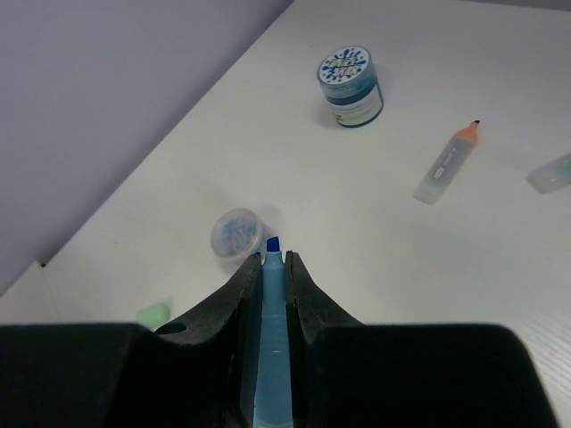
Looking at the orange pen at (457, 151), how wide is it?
2.2 centimetres
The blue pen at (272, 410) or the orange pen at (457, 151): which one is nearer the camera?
The blue pen
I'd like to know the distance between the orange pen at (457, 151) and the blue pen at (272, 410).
31.0 centimetres
